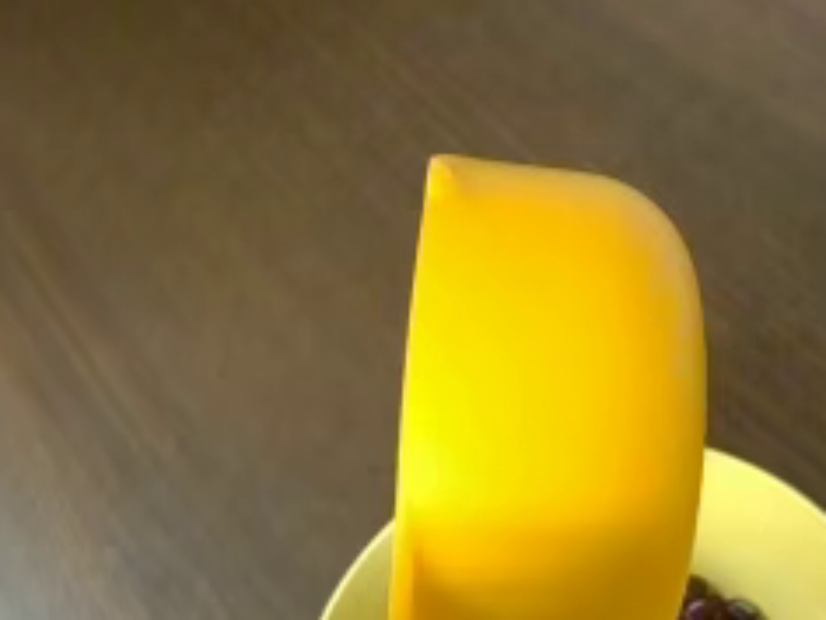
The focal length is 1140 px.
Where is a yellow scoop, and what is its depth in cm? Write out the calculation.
Pixel: (551, 397)
Opposite edges: (402, 464), (698, 483)
Apparent size = sqrt((698 - 402)^2 + (483 - 464)^2) = 297 px
Actual size: about 2.7 cm
Distance from the camera = focal length * actual size / apparent size = 1140 * 2.7 / 297 = 10.4 cm
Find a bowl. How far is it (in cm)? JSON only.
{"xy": [778, 555], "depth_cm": 24.0}
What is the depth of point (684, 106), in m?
0.422
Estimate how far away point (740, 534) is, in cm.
24.6
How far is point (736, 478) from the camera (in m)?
0.236
